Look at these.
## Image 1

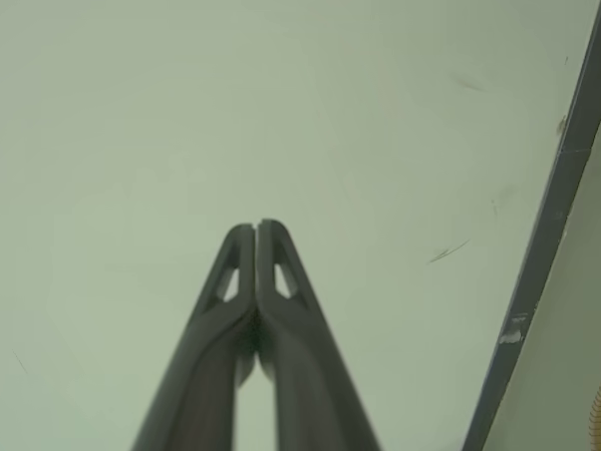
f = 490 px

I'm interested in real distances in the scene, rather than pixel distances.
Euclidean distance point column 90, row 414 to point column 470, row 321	63.9 centimetres
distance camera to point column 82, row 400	76.0 centimetres
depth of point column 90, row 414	78.4 centimetres
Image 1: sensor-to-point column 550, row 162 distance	67.5 centimetres
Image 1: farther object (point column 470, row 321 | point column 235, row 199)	Point column 470, row 321
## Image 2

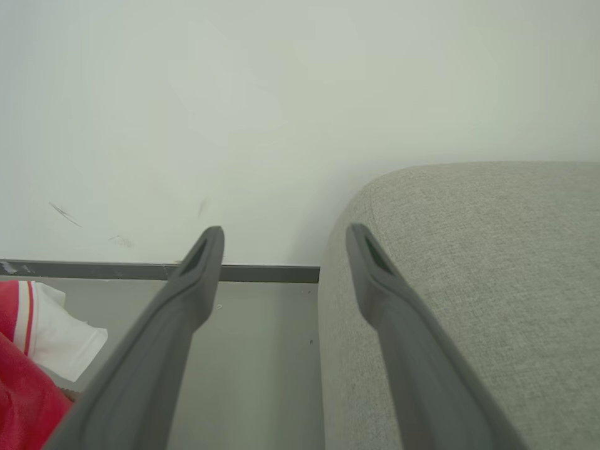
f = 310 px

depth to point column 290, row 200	48.8 centimetres
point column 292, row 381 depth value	48.2 centimetres
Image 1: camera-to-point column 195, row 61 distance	50.0 centimetres
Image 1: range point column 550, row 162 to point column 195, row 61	46.5 centimetres
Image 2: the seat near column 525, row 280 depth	19.0 centimetres
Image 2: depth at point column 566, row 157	43.5 centimetres
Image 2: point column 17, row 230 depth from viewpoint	53.2 centimetres
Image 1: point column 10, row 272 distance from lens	59.5 centimetres
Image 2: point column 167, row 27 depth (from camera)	32.8 centimetres
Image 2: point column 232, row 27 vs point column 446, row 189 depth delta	5.7 centimetres
